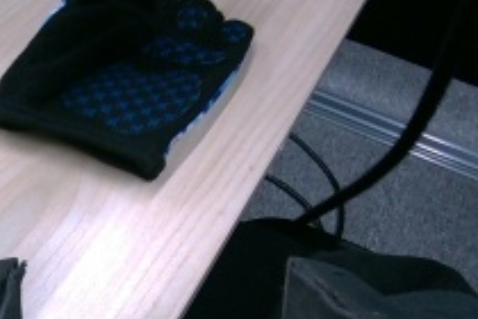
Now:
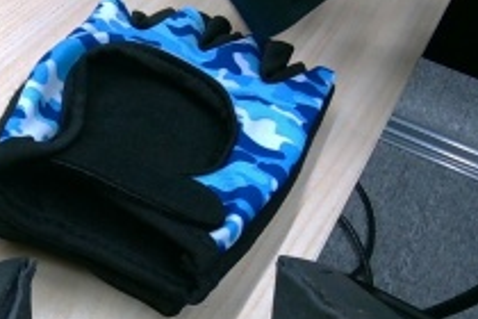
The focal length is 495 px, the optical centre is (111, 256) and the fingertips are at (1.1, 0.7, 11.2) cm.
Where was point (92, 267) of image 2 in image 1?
[88, 150]
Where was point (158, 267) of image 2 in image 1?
[135, 147]
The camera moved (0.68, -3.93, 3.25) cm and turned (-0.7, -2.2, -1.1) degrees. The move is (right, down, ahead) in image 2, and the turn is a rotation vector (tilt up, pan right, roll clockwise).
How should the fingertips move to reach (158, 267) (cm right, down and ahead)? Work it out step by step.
In image 1: (135, 147)
Lens distortion: small
Corrected for the turn = (135, 147) rotated by (0.7, 2.2, 1.1) degrees = (156, 141)
Disparity in y = 141 − 267 = -126 px
Pixels from centre = 141 − 256 = -115 px
Depth = (focal length × move down − pixels from centre × move ahead) ÷ disparity = (495 × (-3.93) − (-115) × 3.25) ÷ (-126) = (-1945.35 − (-373.75)) ÷ (-126) = -1571.6 ÷ (-126) = 12.5 cm
Right of the camera = (x − centre x) × depth ÷ focal length = (158 − 111) × 12.5 ÷ 495 = 1.2 cm
Down from the camera = (y − centre y) × depth ÷ focal length = (267 − 256) × 12.5 ÷ 495 = 0.3 cm
From the fingertips = (right, down, depth) − fingertips = (1.2, 0.3, 12.5) − (1.1, 0.7, 11.2) = (0.1, -0.4, 1.3) cm
If I closed now, would that point be between the fingertips? maybe
